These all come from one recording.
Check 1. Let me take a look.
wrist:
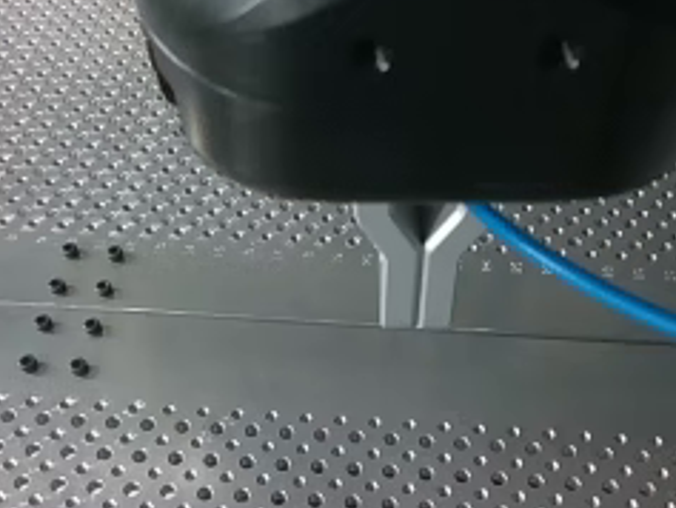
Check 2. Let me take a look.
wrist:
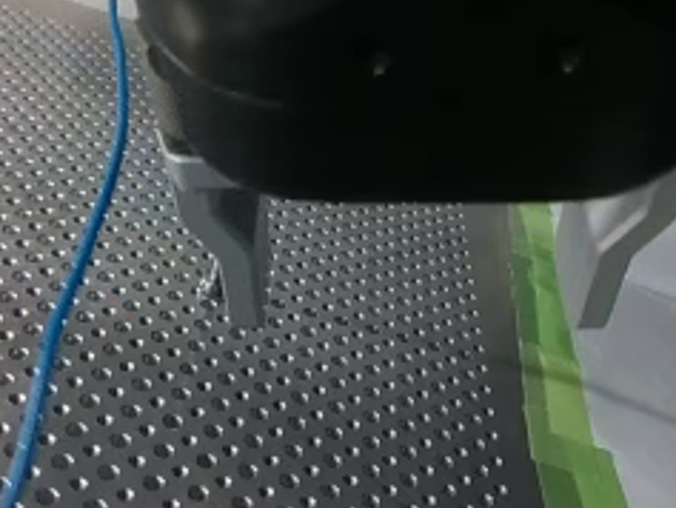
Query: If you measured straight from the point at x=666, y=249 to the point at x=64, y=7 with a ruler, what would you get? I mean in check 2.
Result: 606 millimetres
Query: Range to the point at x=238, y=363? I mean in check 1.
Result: 527 millimetres
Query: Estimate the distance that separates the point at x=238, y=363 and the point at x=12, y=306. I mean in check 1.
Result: 152 millimetres
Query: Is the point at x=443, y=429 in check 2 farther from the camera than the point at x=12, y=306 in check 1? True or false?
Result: false
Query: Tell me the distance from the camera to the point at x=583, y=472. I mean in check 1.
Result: 481 millimetres
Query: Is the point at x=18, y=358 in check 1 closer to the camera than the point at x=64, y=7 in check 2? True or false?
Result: true
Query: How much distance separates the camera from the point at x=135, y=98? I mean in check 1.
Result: 694 millimetres
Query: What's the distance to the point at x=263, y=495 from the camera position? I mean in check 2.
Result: 403 millimetres
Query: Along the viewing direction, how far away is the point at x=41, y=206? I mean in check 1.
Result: 614 millimetres
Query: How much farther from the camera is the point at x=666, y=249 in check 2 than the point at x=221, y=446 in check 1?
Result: 302 millimetres
